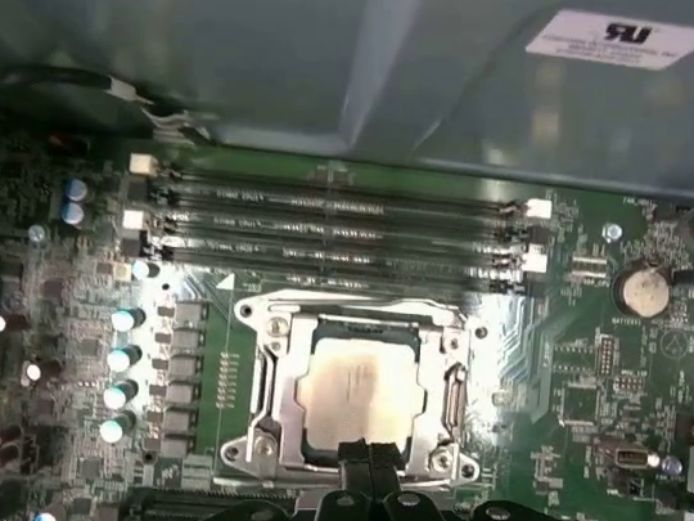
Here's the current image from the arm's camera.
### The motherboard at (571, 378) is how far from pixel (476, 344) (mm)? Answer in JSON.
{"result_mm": 44}

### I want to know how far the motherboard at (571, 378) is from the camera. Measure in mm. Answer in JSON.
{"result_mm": 213}

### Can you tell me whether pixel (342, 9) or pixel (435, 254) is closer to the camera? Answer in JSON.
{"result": "pixel (342, 9)"}

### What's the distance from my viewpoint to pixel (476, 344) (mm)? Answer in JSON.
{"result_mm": 210}

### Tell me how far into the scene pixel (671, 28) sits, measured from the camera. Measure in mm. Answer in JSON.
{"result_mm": 94}

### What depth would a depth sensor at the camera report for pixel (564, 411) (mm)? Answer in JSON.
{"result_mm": 212}

